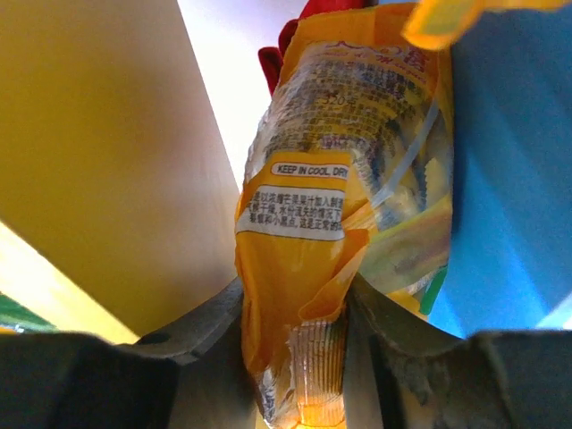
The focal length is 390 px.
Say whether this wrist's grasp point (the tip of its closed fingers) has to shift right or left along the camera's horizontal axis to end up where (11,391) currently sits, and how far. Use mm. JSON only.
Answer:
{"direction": "left", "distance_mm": 28}

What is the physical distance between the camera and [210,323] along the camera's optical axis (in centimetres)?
8.5

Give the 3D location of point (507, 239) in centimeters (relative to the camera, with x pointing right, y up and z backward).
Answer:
(8.3, -1.0, -14.0)

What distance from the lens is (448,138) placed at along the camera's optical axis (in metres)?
0.136

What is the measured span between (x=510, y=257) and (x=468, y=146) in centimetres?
4.6

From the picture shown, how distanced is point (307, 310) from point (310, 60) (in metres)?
0.082

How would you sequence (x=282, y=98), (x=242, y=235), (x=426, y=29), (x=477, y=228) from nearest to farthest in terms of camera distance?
(x=426, y=29) < (x=242, y=235) < (x=282, y=98) < (x=477, y=228)

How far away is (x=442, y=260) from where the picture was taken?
15.2 cm

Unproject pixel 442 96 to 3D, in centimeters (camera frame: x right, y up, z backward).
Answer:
(5.5, 4.1, -13.3)

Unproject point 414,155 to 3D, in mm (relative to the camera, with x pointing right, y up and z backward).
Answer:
(41, 19, -121)

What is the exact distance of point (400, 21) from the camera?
13.1 cm

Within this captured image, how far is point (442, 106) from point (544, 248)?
0.190 feet

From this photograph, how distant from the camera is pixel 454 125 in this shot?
0.507 ft

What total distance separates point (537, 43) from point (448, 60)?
3.6cm

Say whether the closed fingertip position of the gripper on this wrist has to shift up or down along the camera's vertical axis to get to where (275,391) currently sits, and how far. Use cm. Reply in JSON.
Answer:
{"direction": "down", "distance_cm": 2.6}

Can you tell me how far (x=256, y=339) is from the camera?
9.8 centimetres

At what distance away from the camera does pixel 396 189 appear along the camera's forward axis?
0.115 metres

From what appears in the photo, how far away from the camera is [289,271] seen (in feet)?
0.314

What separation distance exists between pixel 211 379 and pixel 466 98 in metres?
0.134

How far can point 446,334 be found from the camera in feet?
0.249

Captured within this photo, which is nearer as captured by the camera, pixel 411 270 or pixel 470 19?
pixel 470 19

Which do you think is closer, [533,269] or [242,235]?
[242,235]

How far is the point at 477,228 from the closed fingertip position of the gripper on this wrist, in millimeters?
76

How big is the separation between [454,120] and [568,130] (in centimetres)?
5.4

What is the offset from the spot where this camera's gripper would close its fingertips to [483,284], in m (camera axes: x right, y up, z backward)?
(0.081, -0.011, -0.015)

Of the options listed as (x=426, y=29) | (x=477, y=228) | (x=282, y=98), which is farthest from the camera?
(x=477, y=228)

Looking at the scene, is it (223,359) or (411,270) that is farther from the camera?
(411,270)
